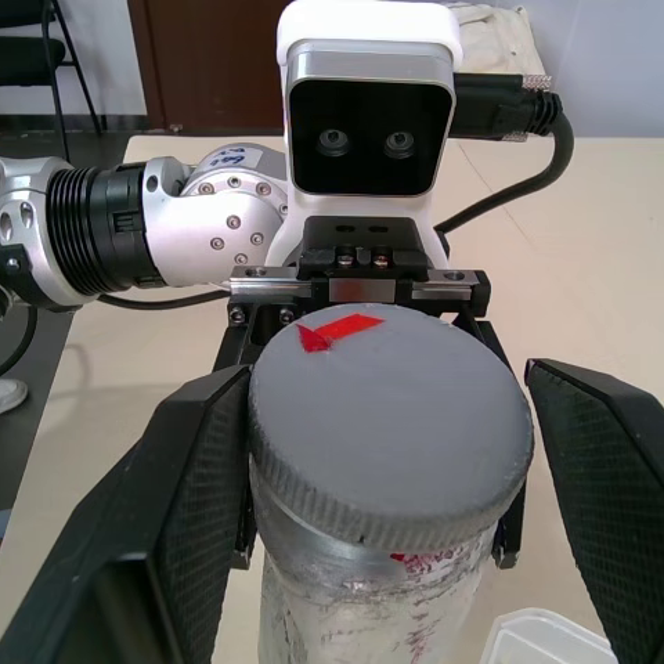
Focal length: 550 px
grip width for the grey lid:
45 mm.
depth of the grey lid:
85 mm.
